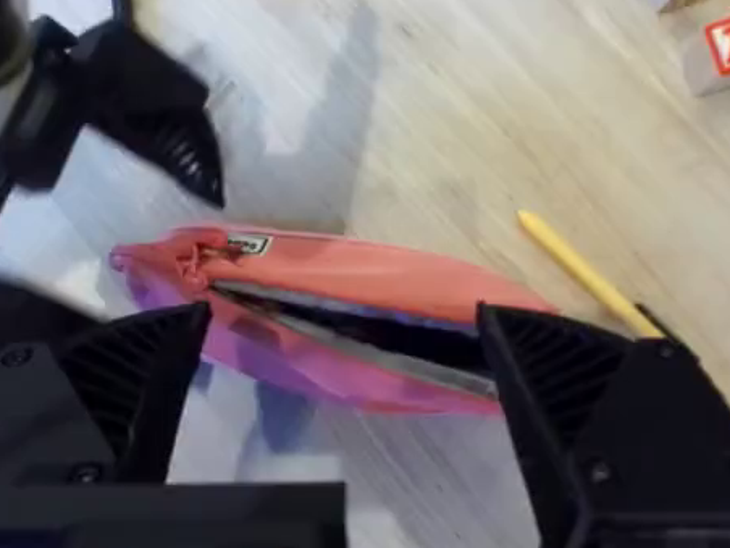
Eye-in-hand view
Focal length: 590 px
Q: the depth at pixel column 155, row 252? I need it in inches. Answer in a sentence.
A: The distance between the lens and pixel column 155, row 252 is 10.7 inches.
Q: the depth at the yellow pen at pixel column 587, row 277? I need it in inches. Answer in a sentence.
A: The distance between the lens and the yellow pen at pixel column 587, row 277 is 13.3 inches.
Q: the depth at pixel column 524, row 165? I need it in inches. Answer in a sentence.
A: The distance between the lens and pixel column 524, row 165 is 13.9 inches.
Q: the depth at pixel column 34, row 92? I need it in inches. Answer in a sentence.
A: The distance between the lens and pixel column 34, row 92 is 8.0 inches.
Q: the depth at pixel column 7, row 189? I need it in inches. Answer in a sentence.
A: The distance between the lens and pixel column 7, row 189 is 7.8 inches.
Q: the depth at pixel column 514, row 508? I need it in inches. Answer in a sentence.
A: The distance between the lens and pixel column 514, row 508 is 13.3 inches.
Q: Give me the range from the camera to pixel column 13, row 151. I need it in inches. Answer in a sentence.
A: From the lens, pixel column 13, row 151 is about 7.7 inches away.
